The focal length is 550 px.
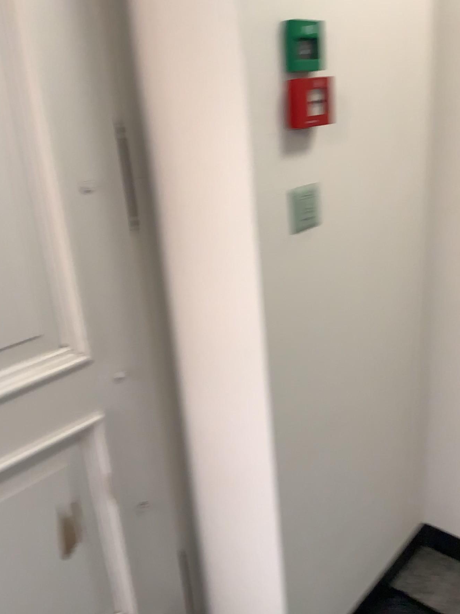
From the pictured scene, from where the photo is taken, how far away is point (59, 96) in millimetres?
1000

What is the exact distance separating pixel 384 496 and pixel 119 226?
42.0 inches

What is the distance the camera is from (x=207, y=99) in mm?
1057

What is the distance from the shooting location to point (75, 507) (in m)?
1.19

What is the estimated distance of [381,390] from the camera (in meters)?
1.46

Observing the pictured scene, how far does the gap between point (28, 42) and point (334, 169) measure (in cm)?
62

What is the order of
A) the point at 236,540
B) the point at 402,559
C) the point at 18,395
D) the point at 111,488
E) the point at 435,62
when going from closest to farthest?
1. the point at 18,395
2. the point at 111,488
3. the point at 435,62
4. the point at 236,540
5. the point at 402,559

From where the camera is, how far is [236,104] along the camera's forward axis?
100 centimetres

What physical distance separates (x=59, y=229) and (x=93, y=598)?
839mm

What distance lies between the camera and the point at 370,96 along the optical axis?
3.88ft

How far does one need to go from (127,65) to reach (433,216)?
924 millimetres

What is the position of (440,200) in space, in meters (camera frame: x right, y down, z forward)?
(0.59, -0.29, 1.52)

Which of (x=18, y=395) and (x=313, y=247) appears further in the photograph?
(x=313, y=247)

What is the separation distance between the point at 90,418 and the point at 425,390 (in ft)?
3.42

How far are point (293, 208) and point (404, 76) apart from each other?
49 cm

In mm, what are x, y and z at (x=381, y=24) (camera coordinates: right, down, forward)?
(322, -601, 1162)

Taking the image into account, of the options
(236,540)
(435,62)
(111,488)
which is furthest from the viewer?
(236,540)

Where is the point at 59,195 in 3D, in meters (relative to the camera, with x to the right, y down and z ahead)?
(-0.32, -0.21, 1.04)

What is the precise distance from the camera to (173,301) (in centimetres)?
124

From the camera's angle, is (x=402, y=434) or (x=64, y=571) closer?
(x=64, y=571)

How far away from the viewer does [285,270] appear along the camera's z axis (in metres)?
1.09

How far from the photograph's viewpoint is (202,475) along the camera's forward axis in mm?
1472

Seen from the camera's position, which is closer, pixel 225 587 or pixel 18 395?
pixel 18 395
